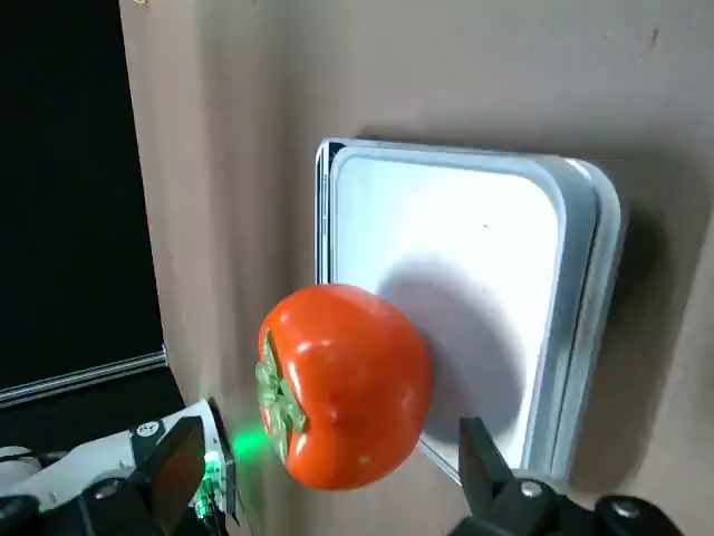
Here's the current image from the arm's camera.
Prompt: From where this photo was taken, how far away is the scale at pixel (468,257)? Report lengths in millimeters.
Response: 172 mm.

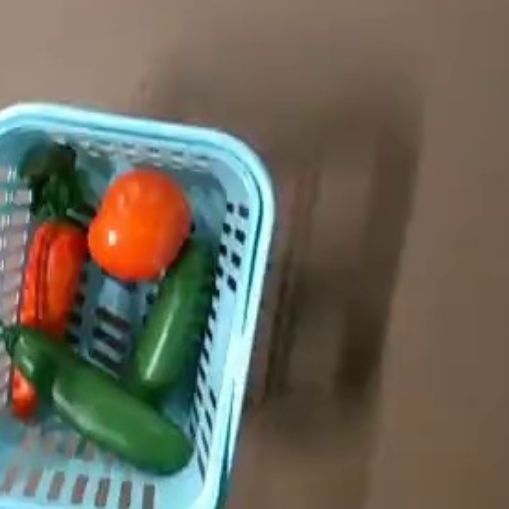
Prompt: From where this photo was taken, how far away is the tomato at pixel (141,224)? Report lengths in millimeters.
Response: 521 mm.

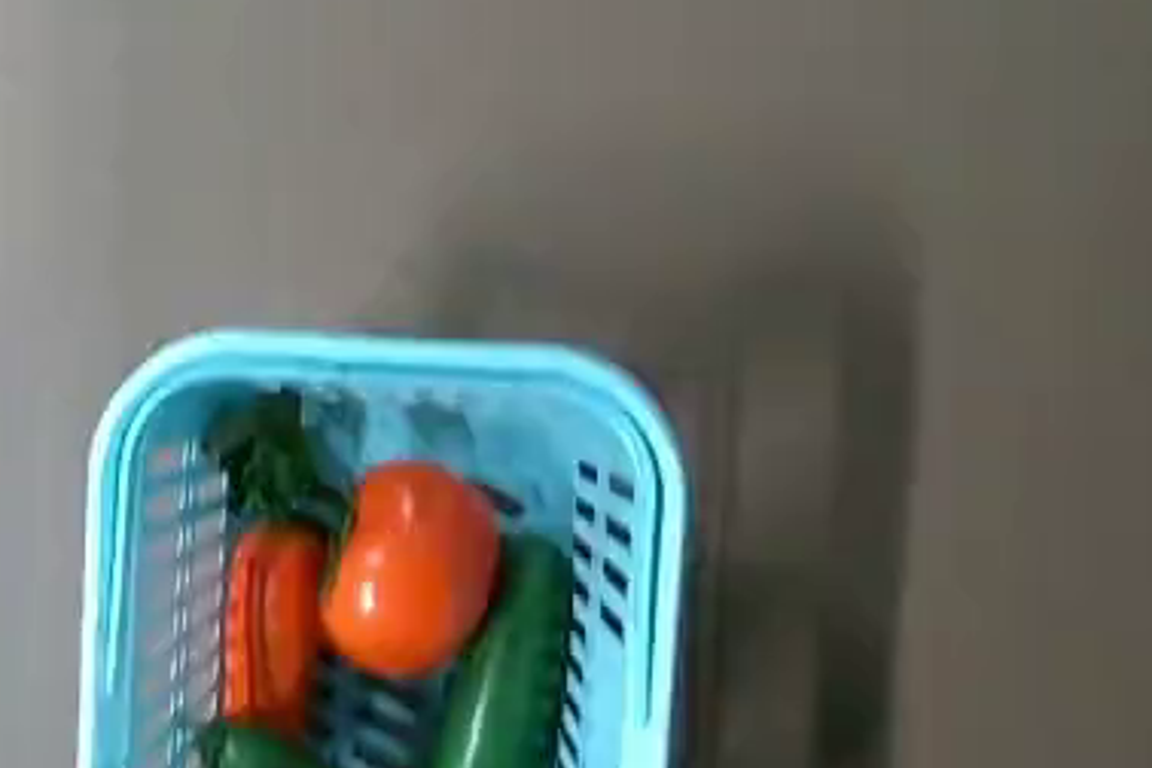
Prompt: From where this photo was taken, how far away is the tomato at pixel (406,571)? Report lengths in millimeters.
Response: 465 mm.

